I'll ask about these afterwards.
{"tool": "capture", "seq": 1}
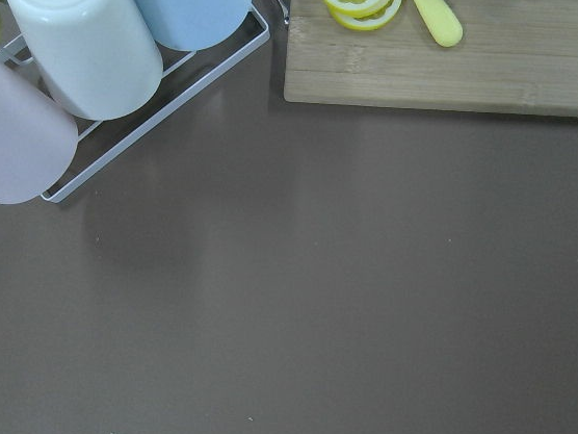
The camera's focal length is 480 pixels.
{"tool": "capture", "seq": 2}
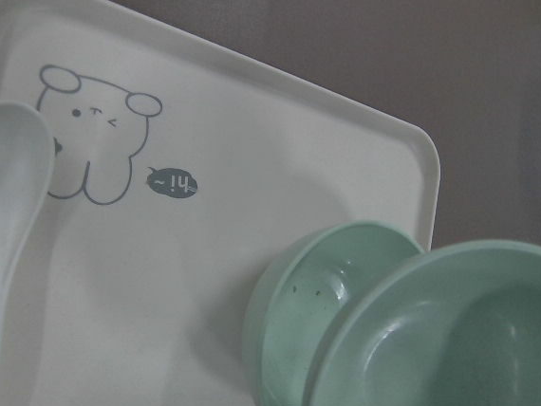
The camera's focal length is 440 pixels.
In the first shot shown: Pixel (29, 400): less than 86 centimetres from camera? yes
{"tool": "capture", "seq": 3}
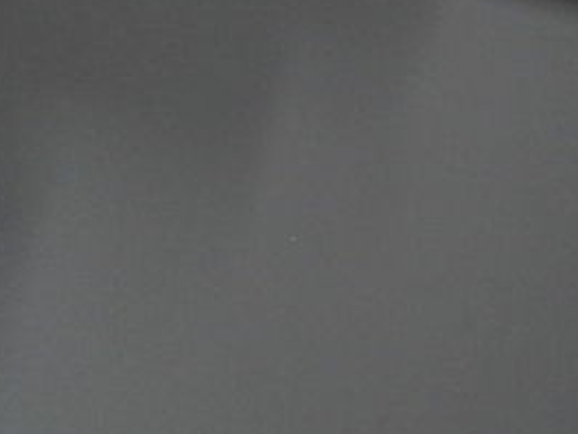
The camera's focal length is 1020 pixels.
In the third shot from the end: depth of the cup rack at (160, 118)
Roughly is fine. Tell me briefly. Estimated at 40 centimetres.
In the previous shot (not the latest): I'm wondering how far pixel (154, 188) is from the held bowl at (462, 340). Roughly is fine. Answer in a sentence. The distance is about 17 centimetres.
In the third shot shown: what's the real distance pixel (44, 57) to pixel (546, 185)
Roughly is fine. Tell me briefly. 19 centimetres
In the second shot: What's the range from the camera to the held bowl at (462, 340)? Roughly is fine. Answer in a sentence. That's 20 centimetres.
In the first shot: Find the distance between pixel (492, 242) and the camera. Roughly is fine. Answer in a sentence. It's about 38 centimetres away.
